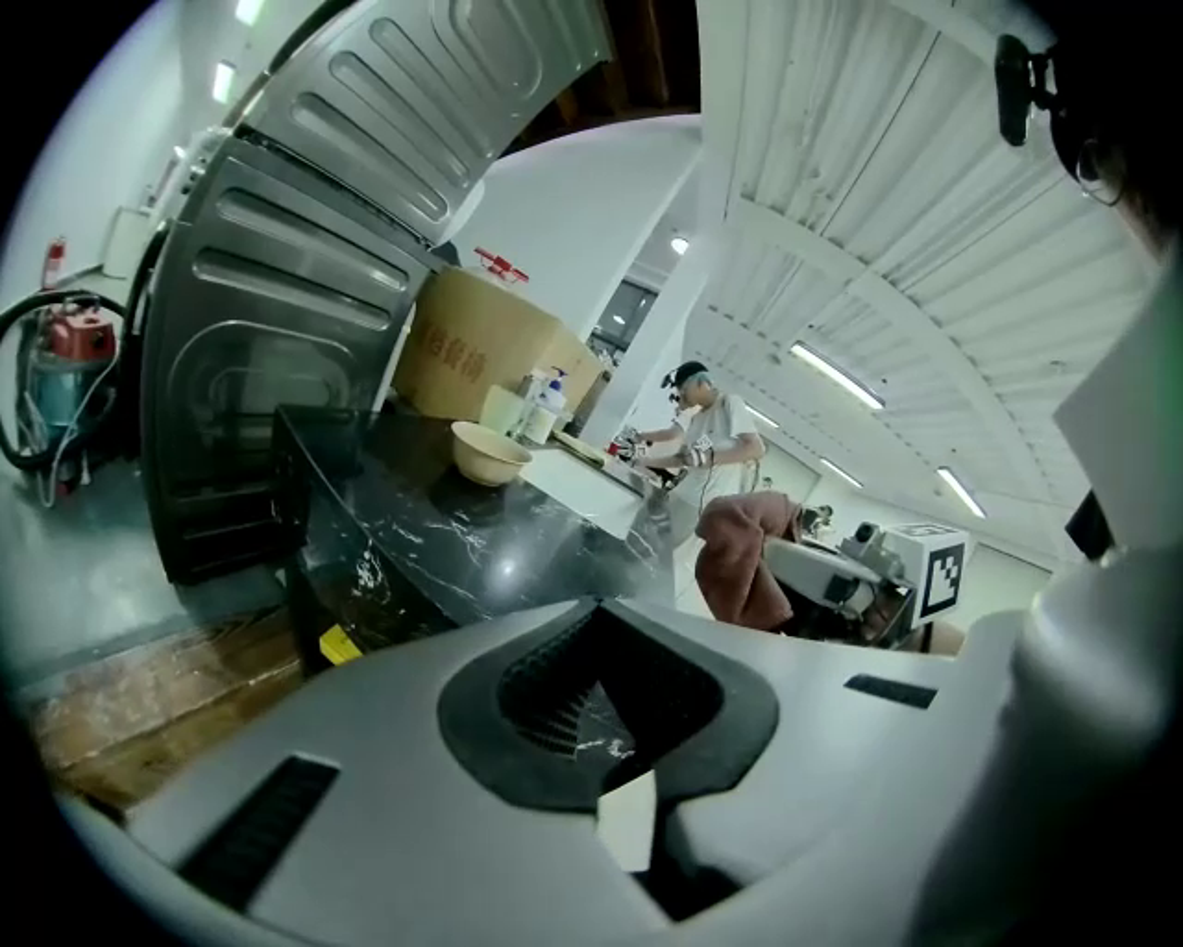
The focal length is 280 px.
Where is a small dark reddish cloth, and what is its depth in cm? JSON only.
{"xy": [742, 592], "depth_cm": 17.1}
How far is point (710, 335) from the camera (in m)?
4.001
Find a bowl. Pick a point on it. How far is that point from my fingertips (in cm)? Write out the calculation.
Where the fingertips would meet: at (611, 598), depth ~ 11.0 cm
Bowl: at (487, 455), depth ~ 32.4 cm
Forward = object depth - fingertip depth = 32.4 - 11.0 = 21.4 cm
Right of the fingertips ~ -13.5 cm
Down from the fingertips ~ -7.0 cm
Straight-line distance = sqrt(forward**2 + right**2 + down**2) = sqrt(21.4**2 + (-13.5)**2 + (-7.0)**2) = 26.3 cm
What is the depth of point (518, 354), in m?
0.705
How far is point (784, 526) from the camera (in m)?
0.194
